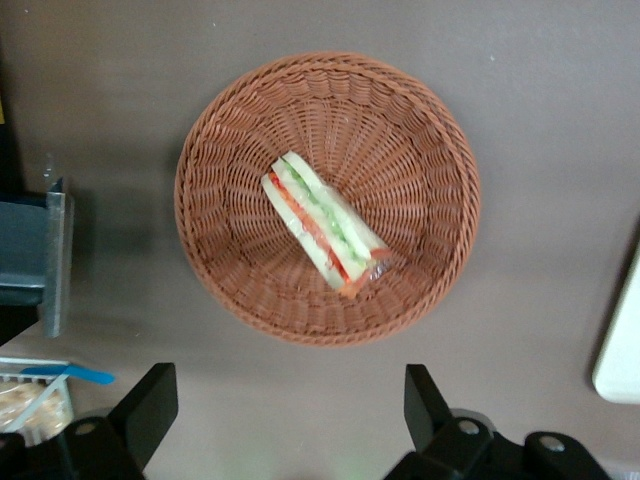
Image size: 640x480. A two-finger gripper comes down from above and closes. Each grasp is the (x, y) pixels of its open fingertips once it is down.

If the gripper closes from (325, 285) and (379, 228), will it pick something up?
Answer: Yes

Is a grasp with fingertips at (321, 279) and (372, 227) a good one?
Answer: Yes

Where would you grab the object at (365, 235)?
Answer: [[319, 279], [368, 220]]

